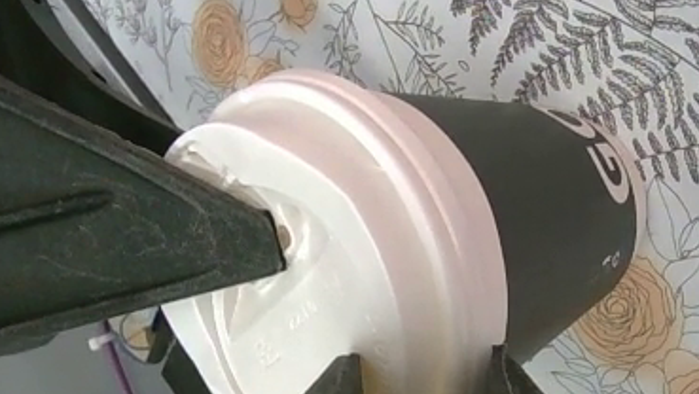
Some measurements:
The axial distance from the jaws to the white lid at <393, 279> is 0.8 centimetres.
